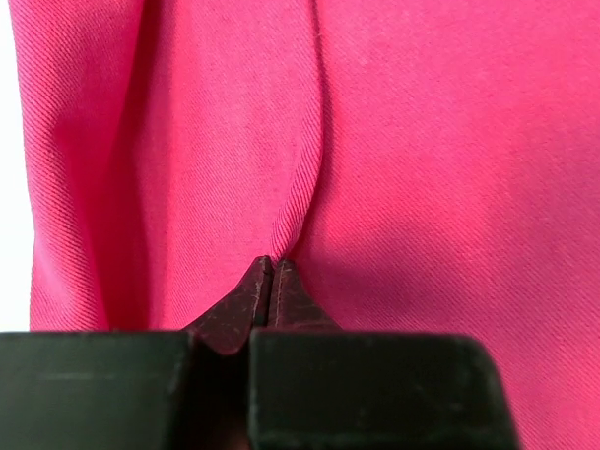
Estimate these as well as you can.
> Between the spot located at (x=446, y=133) and the surface at (x=278, y=183), what's the distance (millimetres)?
63 millimeters
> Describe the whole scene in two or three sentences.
A close-up view shows bright pinkish-red fabric with a fine woven texture filling most of the frame. The dark jaws of a gripper at the bottom meet at a raised fold in the fabric. A plain white area is visible along the left edge.
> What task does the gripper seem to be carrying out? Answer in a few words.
Grasping or folding a piece of cloth
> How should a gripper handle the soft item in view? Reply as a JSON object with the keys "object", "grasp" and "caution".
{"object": "pinkish-red fabric", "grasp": "pinch a raised fold or edge between the fingertips", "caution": "move slowly and avoid pulling hard so the cloth does not slip or stretch"}
> From the camera, how far is the surface at (x=543, y=63) (millimetres)?
127 millimeters
> What's the camera's distance to the spot located at (x=446, y=133) (millimetres)?
137 millimeters
